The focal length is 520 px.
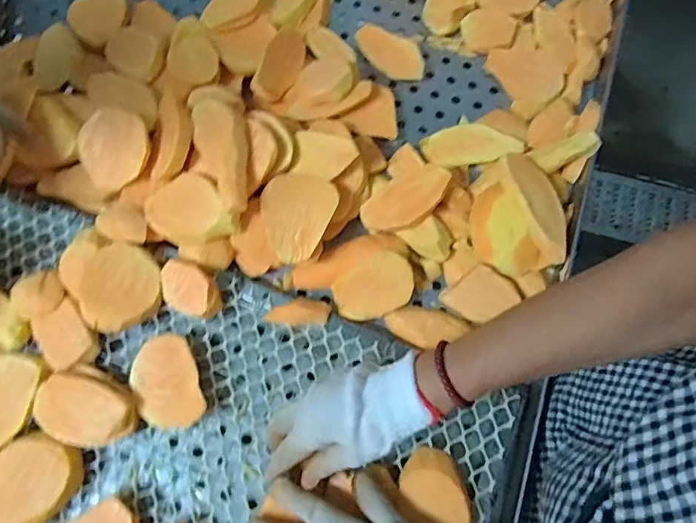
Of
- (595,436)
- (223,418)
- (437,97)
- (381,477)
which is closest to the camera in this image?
(595,436)

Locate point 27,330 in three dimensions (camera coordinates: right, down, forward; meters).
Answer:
(-0.324, 0.069, 0.534)

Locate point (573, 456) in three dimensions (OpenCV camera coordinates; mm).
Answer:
(168, 144, 394)

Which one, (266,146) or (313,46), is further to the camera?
(313,46)

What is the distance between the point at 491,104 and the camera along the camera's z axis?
0.618 m

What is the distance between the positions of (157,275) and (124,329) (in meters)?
0.063

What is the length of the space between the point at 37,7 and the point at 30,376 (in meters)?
0.495

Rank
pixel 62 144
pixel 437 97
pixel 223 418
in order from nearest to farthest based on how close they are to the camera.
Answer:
pixel 223 418
pixel 62 144
pixel 437 97

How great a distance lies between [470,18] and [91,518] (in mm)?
669

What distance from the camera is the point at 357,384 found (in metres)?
0.426

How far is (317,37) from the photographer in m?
0.634

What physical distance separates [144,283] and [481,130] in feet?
1.304

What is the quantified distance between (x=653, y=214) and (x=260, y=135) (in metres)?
1.229

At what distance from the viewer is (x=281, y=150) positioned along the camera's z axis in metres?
0.555

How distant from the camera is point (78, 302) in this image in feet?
1.736

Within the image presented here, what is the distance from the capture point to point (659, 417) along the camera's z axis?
0.262 metres

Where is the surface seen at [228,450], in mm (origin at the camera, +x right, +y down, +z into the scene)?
(-114, 181, 512)

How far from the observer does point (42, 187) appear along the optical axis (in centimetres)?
57.5

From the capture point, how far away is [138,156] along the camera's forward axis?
0.554 meters

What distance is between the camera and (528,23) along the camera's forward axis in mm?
645

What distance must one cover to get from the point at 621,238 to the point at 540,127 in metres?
0.926

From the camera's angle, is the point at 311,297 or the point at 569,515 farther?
the point at 311,297
